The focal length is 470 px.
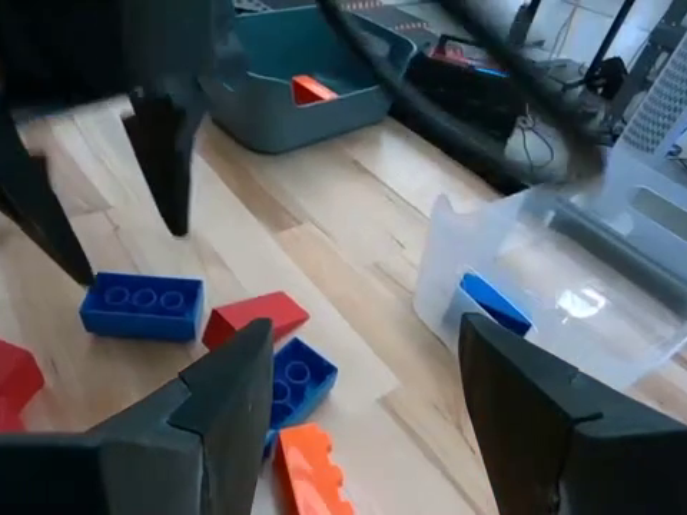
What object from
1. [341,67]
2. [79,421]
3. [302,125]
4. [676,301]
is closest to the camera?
[79,421]

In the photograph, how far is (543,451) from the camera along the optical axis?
0.230 feet

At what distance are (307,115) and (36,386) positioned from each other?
0.297 meters

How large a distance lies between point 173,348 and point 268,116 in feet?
0.720

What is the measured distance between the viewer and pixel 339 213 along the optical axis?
387 millimetres

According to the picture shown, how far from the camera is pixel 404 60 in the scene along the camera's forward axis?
1.568 ft

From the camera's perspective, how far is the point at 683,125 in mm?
1771

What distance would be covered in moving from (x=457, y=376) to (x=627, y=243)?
0.193m

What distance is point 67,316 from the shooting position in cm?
26.9

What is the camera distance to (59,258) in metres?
0.203

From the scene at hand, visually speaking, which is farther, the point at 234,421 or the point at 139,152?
the point at 139,152

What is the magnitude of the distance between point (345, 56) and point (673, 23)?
2737 millimetres

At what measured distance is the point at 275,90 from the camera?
37.4 cm

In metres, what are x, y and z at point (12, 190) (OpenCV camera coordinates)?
(-0.132, -0.026, 0.174)

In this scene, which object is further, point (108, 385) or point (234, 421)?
point (108, 385)

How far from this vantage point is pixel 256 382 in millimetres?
84

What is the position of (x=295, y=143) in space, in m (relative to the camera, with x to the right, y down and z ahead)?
(-0.046, -0.107, 0.435)

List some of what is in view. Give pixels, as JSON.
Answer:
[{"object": "clear bin", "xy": [590, 309]}]
